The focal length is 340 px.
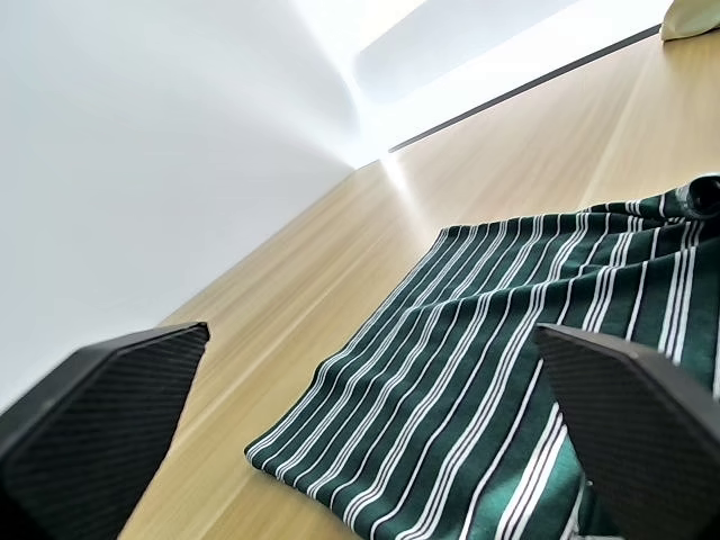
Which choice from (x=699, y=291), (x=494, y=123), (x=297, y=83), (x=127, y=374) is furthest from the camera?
(x=297, y=83)

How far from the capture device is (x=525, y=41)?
0.694 meters

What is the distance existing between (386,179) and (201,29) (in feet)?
1.571

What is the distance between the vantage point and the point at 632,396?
0.057 metres

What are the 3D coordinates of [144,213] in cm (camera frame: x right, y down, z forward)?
(-42.8, -15.5, 66.1)

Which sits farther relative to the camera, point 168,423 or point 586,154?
point 586,154

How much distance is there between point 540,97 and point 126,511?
0.756m

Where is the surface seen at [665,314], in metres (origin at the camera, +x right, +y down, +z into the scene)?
(0.157, 0.011, 0.178)

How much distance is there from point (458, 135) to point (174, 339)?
28.98 inches

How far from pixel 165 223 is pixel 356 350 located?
23.18 inches

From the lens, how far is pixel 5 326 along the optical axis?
1.827 feet

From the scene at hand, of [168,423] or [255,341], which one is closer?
[168,423]

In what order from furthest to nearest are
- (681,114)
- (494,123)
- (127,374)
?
(494,123), (681,114), (127,374)

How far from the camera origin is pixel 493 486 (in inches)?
6.04

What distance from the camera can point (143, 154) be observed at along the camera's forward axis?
650mm

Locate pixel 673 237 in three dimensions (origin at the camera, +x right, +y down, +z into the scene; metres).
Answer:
(0.191, -0.034, 0.210)

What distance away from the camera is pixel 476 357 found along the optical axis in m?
0.216

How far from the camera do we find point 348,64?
897 millimetres

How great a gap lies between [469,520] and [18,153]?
800mm

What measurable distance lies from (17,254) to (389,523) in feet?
2.402

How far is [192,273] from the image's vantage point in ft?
2.374

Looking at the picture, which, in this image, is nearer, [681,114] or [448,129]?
[681,114]

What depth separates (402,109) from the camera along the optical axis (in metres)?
0.910
